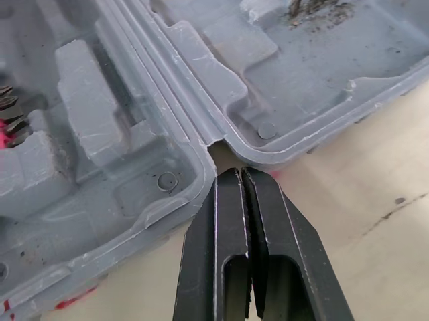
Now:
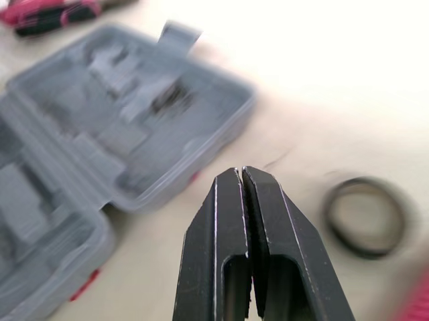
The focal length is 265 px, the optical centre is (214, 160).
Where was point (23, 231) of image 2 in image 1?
[90, 143]
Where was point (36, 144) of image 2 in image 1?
[118, 20]
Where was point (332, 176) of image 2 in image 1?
out of view
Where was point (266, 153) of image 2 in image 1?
out of view
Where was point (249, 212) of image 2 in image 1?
on the gripper
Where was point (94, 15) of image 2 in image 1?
out of view
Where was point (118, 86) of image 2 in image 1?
out of view
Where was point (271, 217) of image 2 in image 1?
on the gripper
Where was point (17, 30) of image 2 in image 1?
out of view
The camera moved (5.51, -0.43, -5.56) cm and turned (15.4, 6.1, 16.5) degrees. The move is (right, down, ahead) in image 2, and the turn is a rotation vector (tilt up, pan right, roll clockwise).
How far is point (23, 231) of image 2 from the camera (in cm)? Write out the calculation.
Same point in image 1: (90, 143)
Lens distortion: small
Corrected for the turn = (90, 143) rotated by (-15.4, -6.1, -16.5) degrees = (59, 260)
Shift in x = 59 - 23 = 36 px
Pixels from centre = 59 - 214 = -155 px
Depth = (focal length * move right - pixels from centre * move ahead) / shift = (265 * 5.51 - (-155) * (-5.56)) / 36 = (1460.15 - 861.8) / 36 = 598.35 / 36 = 16.6 cm
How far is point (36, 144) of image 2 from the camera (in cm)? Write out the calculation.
Same point in image 1: (118, 20)
Lens distortion: small
Corrected for the turn = (118, 20) rotated by (-15.4, -6.1, -16.5) degrees = (69, 131)
Shift in x = 69 - 36 = 33 px
Pixels from centre = 69 - 214 = -145 px
Depth = (focal length * move right - pixels from centre * move ahead) / shift = (265 * 5.51 - (-145) * (-5.56)) / 33 = (1460.15 - 806.2) / 33 = 653.95 / 33 = 19.8 cm
